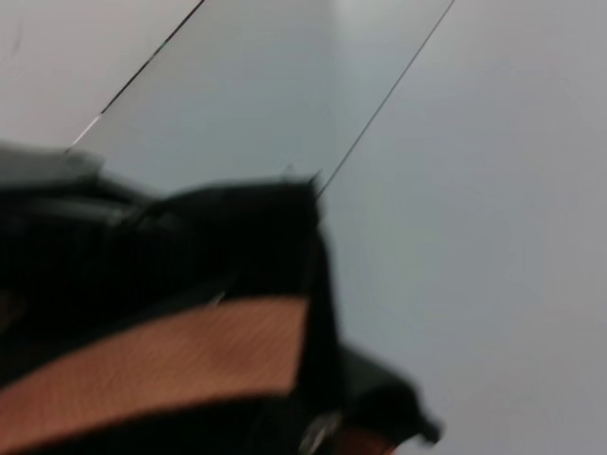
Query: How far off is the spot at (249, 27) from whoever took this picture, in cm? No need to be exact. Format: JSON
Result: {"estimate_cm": 91}
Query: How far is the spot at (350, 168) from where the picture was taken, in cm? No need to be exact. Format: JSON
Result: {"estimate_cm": 72}
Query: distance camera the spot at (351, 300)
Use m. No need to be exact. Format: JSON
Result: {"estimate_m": 0.62}
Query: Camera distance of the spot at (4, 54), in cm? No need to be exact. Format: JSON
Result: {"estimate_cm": 77}
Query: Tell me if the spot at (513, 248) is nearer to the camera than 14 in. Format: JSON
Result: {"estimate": false}
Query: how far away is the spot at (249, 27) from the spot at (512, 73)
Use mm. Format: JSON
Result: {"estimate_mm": 410}
